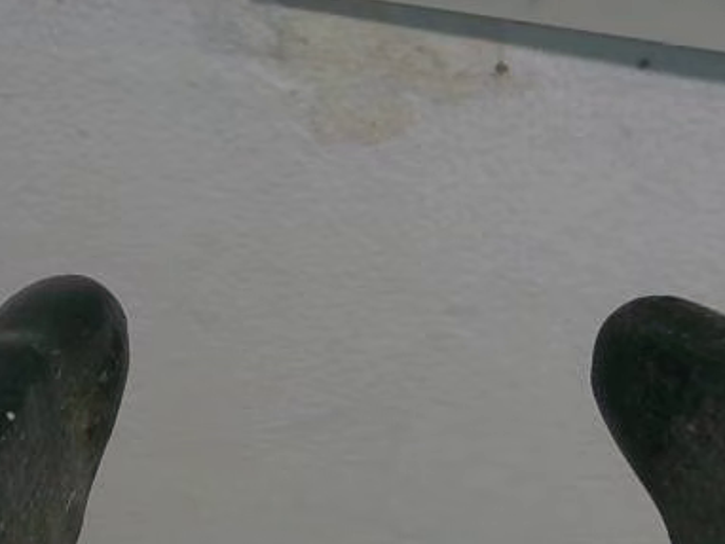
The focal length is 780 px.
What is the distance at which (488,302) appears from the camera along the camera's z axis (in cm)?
34.6

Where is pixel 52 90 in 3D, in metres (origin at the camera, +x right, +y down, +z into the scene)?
(-0.114, -0.067, 0.275)

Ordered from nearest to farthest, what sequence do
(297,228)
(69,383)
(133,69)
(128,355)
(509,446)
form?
(69,383) → (128,355) → (133,69) → (297,228) → (509,446)

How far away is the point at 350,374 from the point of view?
0.37 metres

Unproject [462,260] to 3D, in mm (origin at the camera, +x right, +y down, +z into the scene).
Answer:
(42, -5, 332)

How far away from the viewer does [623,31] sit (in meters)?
0.28

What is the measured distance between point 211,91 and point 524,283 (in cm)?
15.6

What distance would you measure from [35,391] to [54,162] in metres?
0.24

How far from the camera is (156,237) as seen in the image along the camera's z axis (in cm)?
31.5

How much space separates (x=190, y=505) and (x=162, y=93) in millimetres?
236

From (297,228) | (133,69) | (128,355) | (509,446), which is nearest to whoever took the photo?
(128,355)

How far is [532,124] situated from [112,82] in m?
0.16

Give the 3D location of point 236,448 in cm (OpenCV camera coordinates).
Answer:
(-6.4, 8.9, 39.2)

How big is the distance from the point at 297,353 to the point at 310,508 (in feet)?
0.37

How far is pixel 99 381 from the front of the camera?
8.9 centimetres

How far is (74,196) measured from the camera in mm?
301

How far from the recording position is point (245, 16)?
0.26m

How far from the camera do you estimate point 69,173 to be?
29.6cm

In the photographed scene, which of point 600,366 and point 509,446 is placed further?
point 509,446

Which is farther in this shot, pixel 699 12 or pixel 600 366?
pixel 699 12

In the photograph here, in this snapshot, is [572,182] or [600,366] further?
[572,182]

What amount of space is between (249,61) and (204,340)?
0.441 ft

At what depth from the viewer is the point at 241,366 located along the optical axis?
0.36 m
